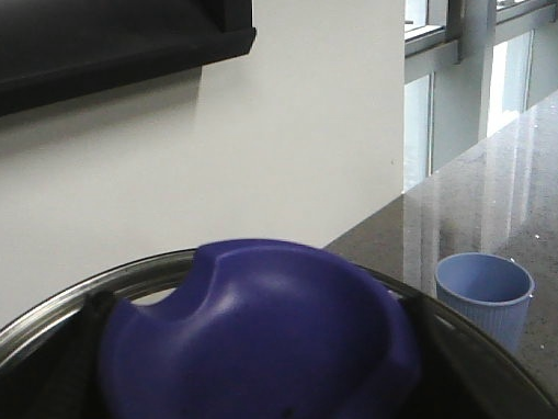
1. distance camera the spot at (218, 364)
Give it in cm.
9.3cm
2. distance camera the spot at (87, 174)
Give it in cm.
46.4cm
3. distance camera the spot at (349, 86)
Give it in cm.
71.7cm
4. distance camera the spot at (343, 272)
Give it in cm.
10.5cm
